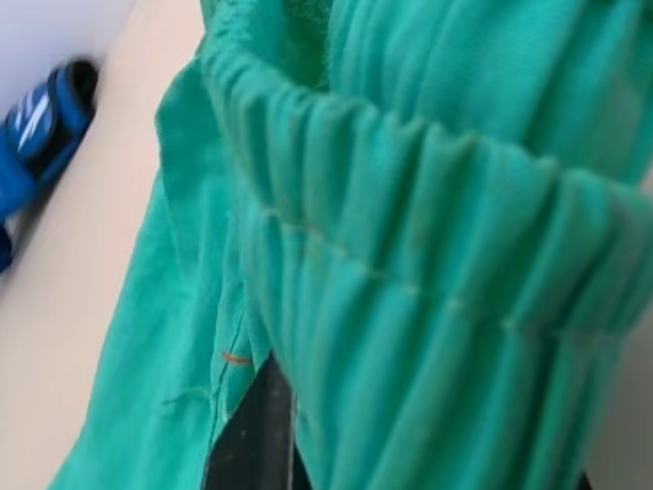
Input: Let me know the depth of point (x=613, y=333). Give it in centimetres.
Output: Depth: 5.7 cm.
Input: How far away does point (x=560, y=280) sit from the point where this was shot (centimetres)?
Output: 5.5 cm from the camera.
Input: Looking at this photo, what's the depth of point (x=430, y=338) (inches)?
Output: The depth is 2.3 in.
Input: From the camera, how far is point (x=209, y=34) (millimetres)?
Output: Close to 76 mm.
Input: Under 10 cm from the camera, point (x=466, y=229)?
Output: Yes.
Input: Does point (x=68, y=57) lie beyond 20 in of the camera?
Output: Yes.
